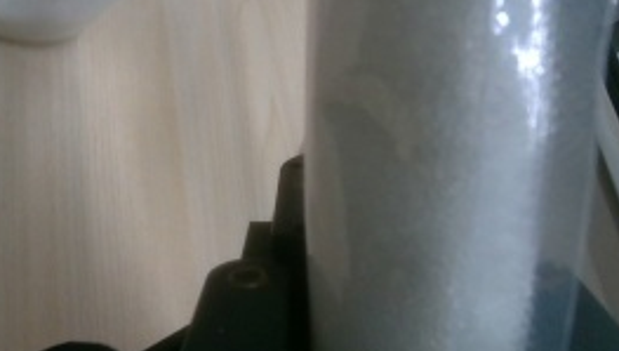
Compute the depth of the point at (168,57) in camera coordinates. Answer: Around 9.1 in.
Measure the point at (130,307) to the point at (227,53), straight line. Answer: Around 5.6 in.
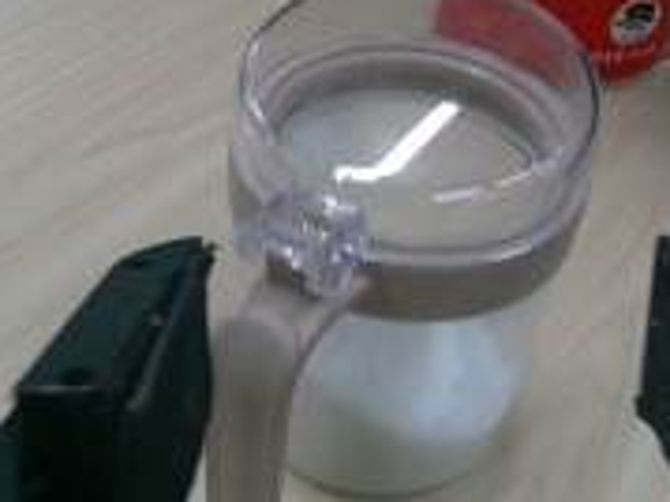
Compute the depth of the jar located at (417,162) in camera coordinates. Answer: Around 6.7 in.
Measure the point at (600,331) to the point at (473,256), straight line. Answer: Around 5.1 in.
